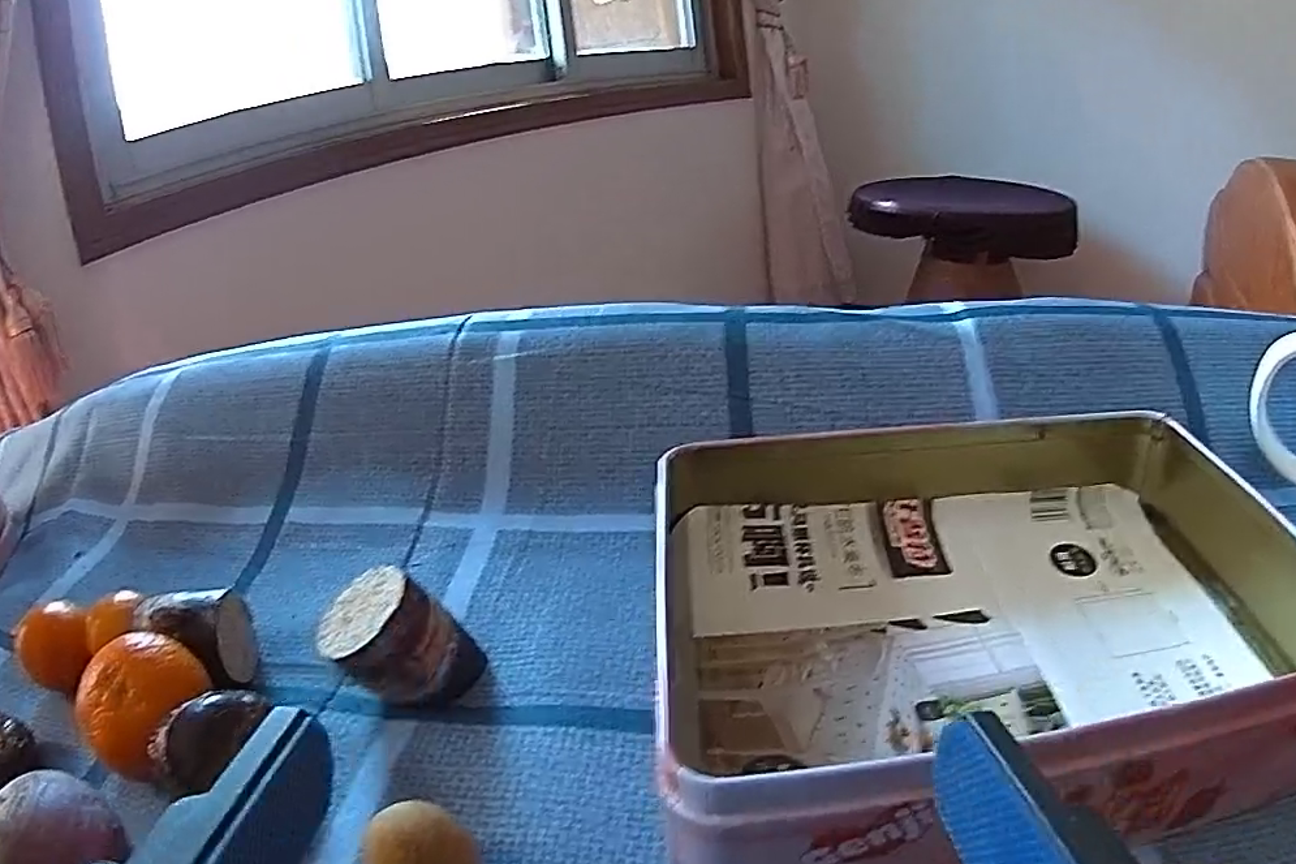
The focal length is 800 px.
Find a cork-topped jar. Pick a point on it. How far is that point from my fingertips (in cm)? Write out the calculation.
Where the fingertips would meet: pixel (635, 714), depth ≈ 12.9 cm
Cork-topped jar: pixel (403, 636), depth ≈ 22.7 cm
Ahead = object depth - fingertip depth = 22.7 - 12.9 = 9.8 cm
Right of the fingertips ≈ -6.7 cm
Down from the fingertips ≈ 0.6 cm
Straight-line distance = √(ahead² + right² + down²) = √(9.8² + (-6.7)² + 0.6²) = 11.9 cm
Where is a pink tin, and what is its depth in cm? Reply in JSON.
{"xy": [1195, 777], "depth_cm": 14.9}
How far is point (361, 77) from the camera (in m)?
1.291
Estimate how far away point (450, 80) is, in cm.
143.1
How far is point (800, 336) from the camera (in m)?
0.344
